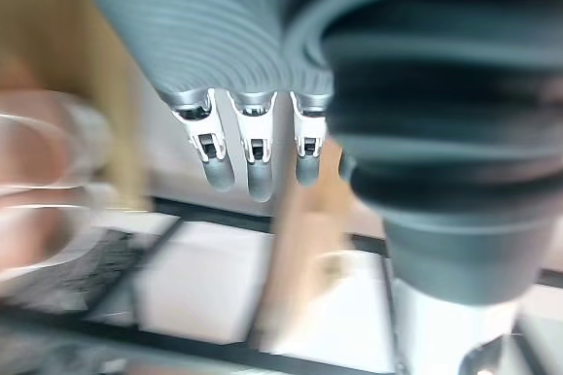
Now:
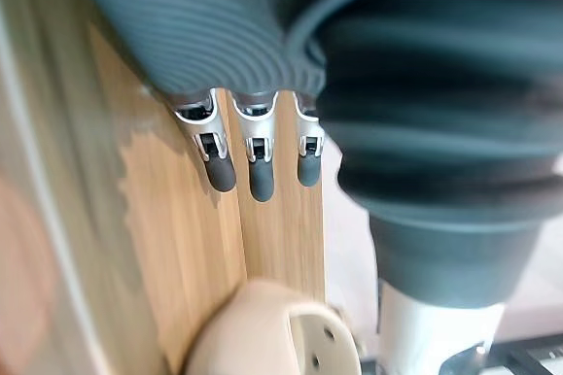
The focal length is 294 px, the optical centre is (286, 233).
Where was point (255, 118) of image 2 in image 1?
on the gripper
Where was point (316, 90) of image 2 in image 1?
on the gripper
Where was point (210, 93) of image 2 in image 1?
on the gripper
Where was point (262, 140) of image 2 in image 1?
on the gripper
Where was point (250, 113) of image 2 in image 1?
on the gripper
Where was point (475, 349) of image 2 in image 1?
on the gripper
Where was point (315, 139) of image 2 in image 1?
on the gripper
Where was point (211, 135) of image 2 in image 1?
on the gripper
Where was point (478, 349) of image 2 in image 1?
on the gripper
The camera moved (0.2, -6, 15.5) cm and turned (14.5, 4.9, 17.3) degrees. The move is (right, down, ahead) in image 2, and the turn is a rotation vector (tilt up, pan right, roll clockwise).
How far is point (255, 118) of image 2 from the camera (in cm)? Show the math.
In image 1: it moves with the camera, so can't triangulate
Depth ~ 11.9 cm
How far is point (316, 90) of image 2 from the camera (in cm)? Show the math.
In image 1: it moves with the camera, so can't triangulate
Depth ~ 6.4 cm
